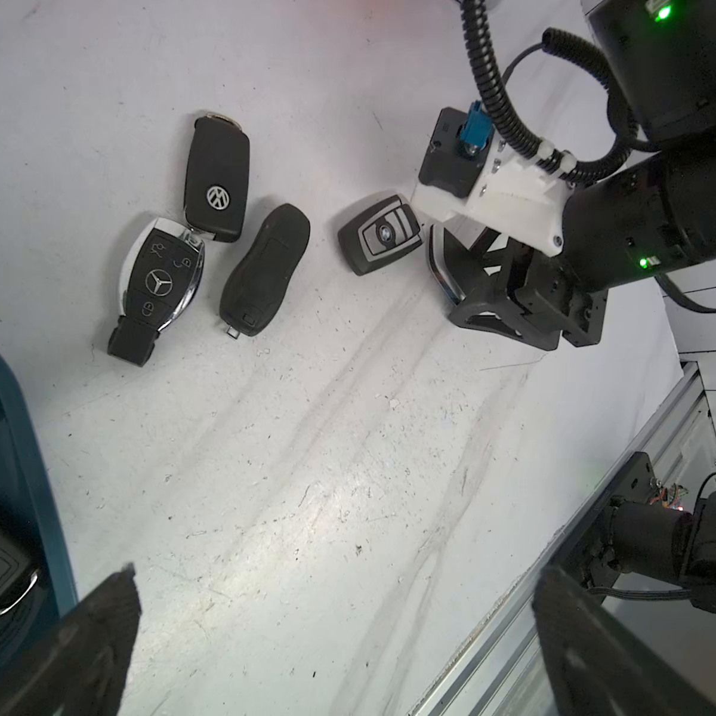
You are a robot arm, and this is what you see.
**Question:** Aligning with the storage box at (26,438). Lateral correction? Vertical correction in centimetres?
**Answer:** 10.0 cm to the left, 0.7 cm up.

**Question:** what's the forward distance to the storage box at (26,438) from the fingertips along the gripper's pointing direction
Give it in centimetres.
**Answer:** Approx. 4.5 cm.

